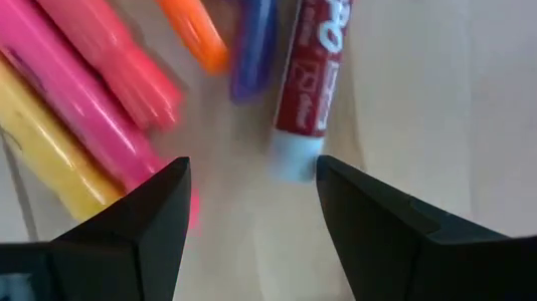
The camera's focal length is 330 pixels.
Operator: Check whether the yellow marker at x=5, y=104 lies right of the TCP.
1) No
2) Yes
Robot: 1
Operator: Check whether the pink marker at x=70, y=35 lies right of the TCP.
1) Yes
2) No
Robot: 2
Operator: Check whether the orange marker at x=177, y=0 lies right of the TCP.
1) No
2) Yes
Robot: 1
Operator: Report the horizontal and vertical correction that brings the gripper in line with the blue marker at x=255, y=25.
1) left: 0.002 metres and down: 0.046 metres
2) left: 0.002 metres and up: 0.046 metres
Robot: 2
Operator: Give the up/down error between the gripper's forward axis and the orange marker at x=177, y=0, measured in the wrist camera view.
1) down: 0.054 metres
2) up: 0.054 metres
Robot: 2
Operator: What's the vertical misalignment between the gripper heading and the yellow marker at x=5, y=104, seen in the wrist cam?
1) up: 0.024 metres
2) down: 0.024 metres
Robot: 1
